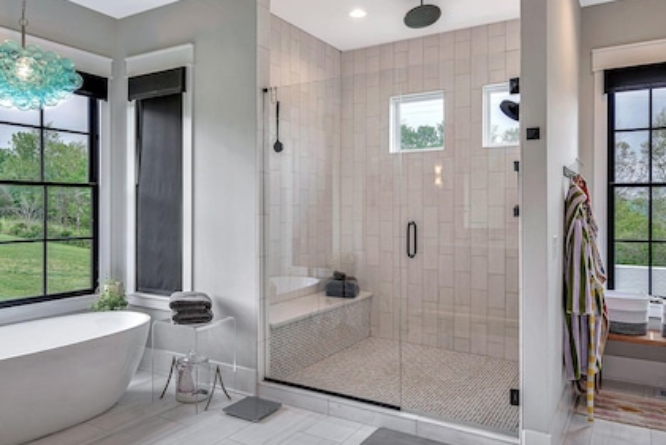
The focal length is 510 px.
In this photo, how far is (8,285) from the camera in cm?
364

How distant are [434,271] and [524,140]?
1251 mm

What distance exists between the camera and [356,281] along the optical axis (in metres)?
3.70

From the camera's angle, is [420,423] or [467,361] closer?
[420,423]

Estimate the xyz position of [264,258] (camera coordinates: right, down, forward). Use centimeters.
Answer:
(-49, 26, 362)

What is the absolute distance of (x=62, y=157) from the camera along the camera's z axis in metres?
3.99

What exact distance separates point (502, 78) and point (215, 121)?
7.03 feet

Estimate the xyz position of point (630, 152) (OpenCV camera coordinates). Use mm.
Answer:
(2287, -539, 3912)

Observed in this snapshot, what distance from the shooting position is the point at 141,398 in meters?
3.53

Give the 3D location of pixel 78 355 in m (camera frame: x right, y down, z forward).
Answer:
(-1.46, 0.76, 2.91)

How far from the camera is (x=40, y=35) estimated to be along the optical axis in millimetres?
3696

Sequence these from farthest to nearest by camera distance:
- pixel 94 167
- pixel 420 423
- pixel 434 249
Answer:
pixel 94 167
pixel 434 249
pixel 420 423

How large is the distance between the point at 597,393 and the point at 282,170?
109 inches

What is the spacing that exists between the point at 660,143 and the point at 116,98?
14.2 feet

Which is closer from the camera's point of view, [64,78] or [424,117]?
[64,78]

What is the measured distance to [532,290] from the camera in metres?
2.61

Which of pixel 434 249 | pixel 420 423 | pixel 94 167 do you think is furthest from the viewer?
pixel 94 167

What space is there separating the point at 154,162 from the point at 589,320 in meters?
3.31

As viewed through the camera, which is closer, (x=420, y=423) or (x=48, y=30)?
(x=420, y=423)

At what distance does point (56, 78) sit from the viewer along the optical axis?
299 cm

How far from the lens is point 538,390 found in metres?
2.59

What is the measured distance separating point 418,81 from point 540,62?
1.12 meters

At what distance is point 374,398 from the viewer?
10.7ft
